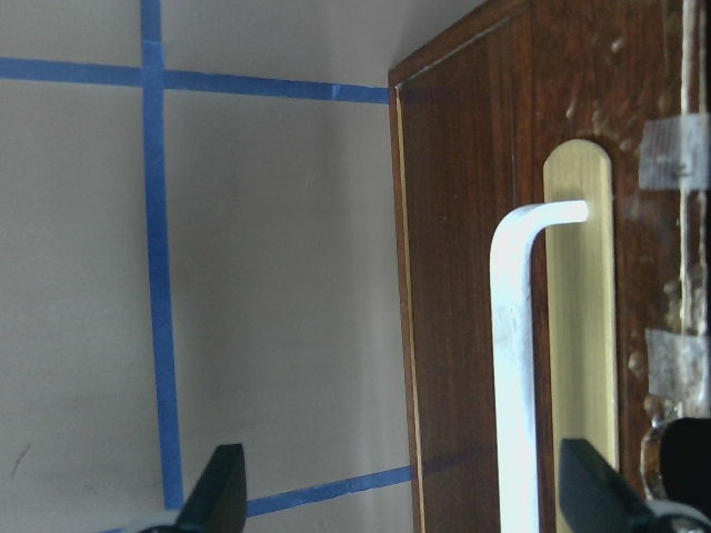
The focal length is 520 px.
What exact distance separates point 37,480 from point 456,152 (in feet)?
0.879

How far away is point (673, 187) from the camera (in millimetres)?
150

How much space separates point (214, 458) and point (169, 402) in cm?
16.0

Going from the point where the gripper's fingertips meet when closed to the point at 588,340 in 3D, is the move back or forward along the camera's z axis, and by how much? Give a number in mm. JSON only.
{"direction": "forward", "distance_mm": 20}

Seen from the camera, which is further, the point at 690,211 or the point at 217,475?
the point at 690,211

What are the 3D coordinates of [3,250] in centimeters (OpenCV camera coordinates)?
(-17.2, -0.9, 24.9)

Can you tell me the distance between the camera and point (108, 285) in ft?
0.875

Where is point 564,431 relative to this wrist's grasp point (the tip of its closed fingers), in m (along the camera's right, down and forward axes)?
(0.066, 0.004, 0.035)

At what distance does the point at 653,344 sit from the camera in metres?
0.160

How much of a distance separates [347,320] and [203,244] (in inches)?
3.77

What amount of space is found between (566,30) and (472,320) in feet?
0.444

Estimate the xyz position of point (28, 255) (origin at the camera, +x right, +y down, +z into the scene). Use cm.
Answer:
(-16.3, -0.6, 25.3)

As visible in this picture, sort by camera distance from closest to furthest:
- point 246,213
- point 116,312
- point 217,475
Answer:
point 217,475
point 116,312
point 246,213

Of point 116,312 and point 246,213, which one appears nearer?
point 116,312

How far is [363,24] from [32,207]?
209mm

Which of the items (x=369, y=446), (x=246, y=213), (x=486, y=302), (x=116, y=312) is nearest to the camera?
(x=486, y=302)

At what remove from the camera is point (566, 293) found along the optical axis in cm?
18.8

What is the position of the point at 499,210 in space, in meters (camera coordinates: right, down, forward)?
(0.063, -0.026, 0.230)

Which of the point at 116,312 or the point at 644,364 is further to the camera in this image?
the point at 116,312

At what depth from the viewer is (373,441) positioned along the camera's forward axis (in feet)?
1.071

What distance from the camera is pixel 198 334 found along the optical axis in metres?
0.284

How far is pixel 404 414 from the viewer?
33.4 centimetres

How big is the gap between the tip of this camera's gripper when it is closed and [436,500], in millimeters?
178

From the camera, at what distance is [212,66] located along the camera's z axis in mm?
280

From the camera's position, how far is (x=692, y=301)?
0.486 feet

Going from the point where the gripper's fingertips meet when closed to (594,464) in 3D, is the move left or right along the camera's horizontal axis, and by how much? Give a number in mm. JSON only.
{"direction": "right", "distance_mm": 46}

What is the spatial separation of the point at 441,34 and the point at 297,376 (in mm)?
204
